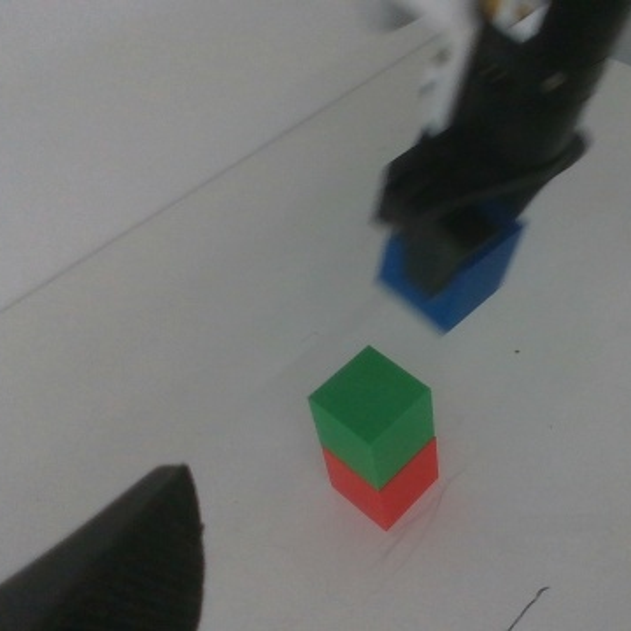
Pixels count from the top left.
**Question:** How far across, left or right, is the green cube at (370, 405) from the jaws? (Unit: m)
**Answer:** left by 0.032 metres

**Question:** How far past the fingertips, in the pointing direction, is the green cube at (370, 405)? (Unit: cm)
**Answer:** 29.8 centimetres

